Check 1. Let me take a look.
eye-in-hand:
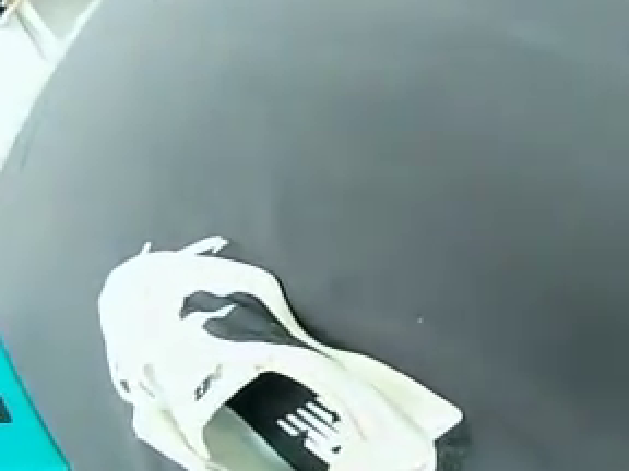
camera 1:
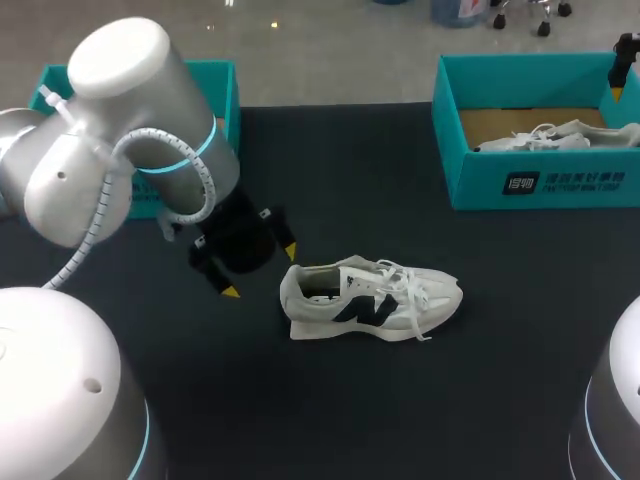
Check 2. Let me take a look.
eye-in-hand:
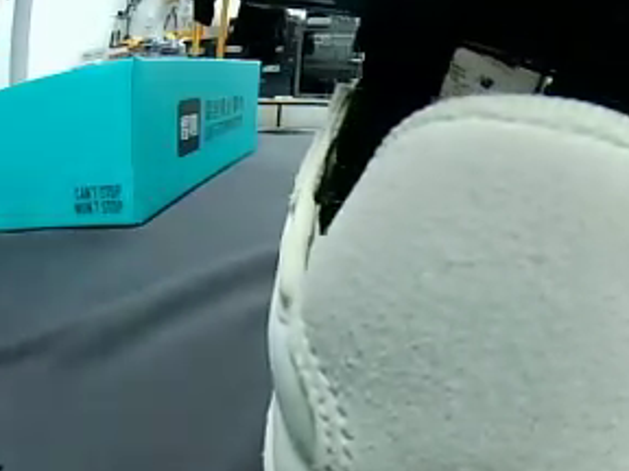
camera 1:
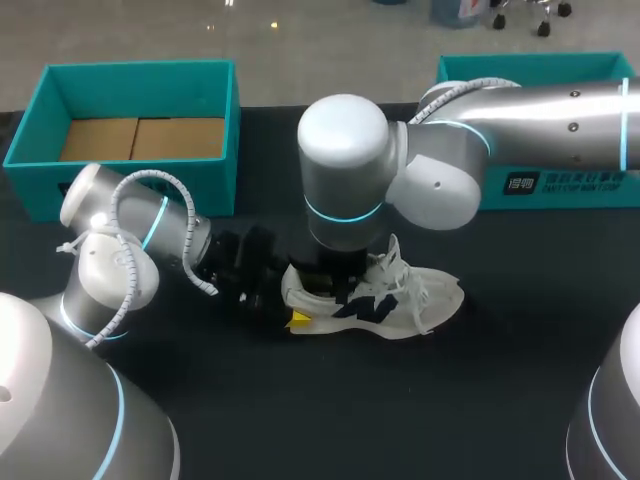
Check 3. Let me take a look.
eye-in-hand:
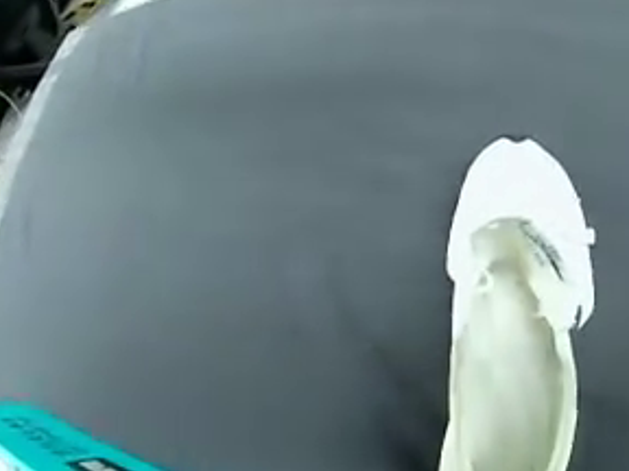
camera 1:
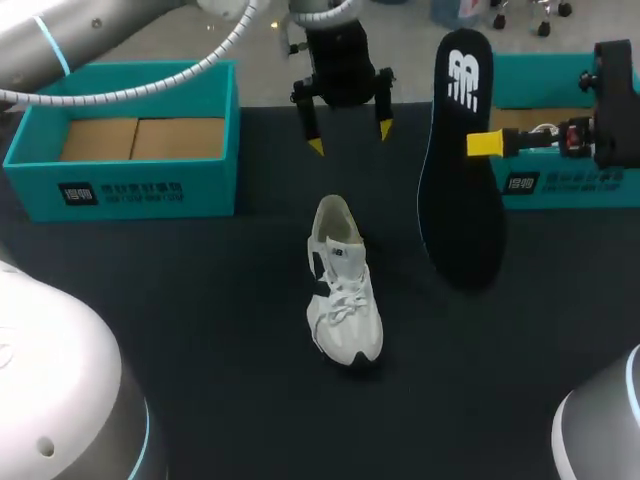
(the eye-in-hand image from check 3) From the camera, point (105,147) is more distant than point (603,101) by 229 mm.
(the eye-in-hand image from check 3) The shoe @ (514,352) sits 238 mm from the camera.
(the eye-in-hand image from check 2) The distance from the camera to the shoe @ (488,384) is 45 mm.
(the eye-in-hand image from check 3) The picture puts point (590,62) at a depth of 382 mm.
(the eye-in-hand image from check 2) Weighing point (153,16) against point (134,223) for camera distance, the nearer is point (134,223).
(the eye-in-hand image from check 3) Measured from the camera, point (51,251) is 576 mm away.
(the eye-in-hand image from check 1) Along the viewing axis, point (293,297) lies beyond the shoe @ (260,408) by 56 mm.
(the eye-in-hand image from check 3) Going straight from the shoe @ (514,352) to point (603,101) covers 282 mm.
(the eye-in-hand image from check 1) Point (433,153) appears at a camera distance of 293 mm.
